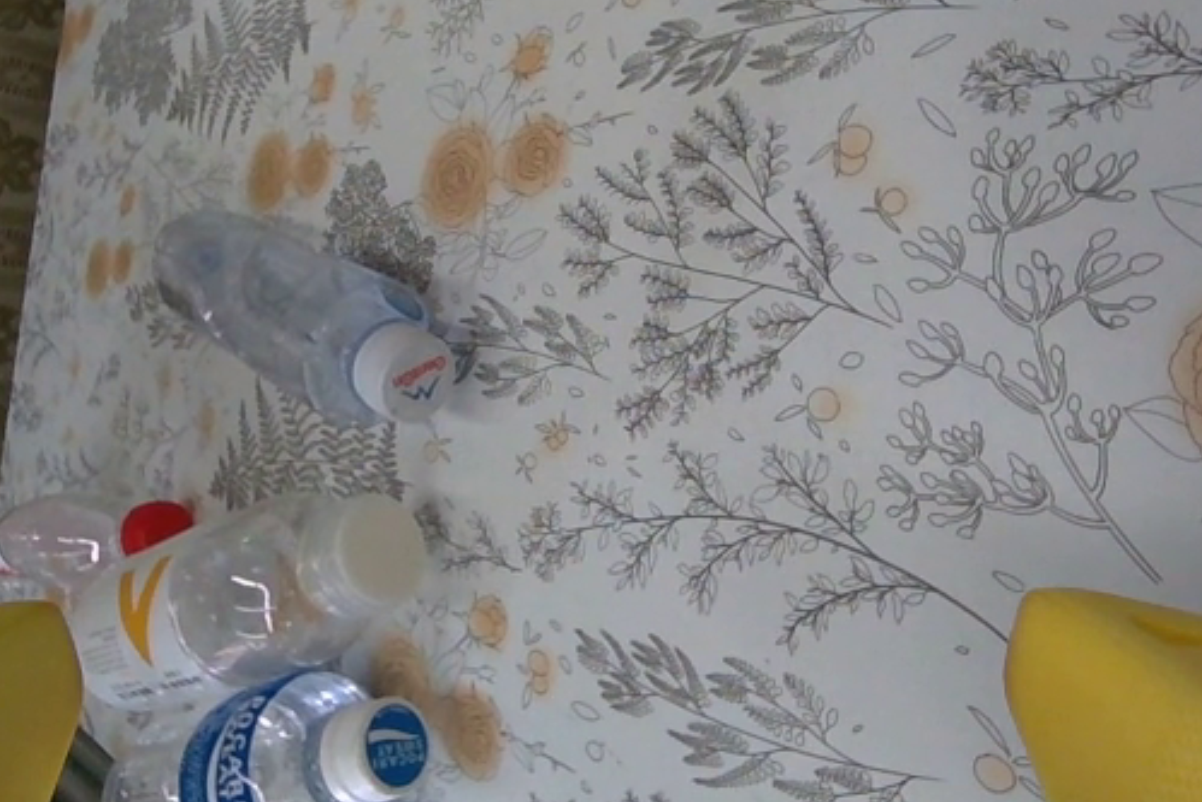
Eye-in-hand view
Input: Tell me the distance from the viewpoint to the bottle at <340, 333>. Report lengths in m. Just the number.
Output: 0.326
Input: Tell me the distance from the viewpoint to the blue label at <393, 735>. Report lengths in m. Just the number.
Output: 0.299
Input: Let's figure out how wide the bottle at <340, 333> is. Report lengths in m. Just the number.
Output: 0.051
